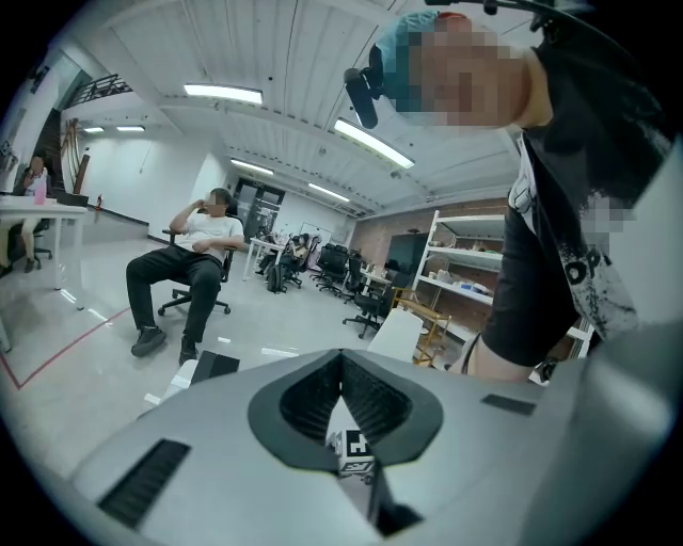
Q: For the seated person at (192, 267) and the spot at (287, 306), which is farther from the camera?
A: The farther one is the spot at (287, 306).
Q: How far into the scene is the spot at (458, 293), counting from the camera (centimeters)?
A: 206.2cm or so.
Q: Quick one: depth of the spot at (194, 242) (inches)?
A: Its depth is about 41.2in.
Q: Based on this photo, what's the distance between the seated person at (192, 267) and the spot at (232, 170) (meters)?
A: Straight line: 4.897m.
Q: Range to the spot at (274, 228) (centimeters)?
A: Approximately 496.0cm.
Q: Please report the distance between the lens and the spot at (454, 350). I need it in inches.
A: That's 71.9in.
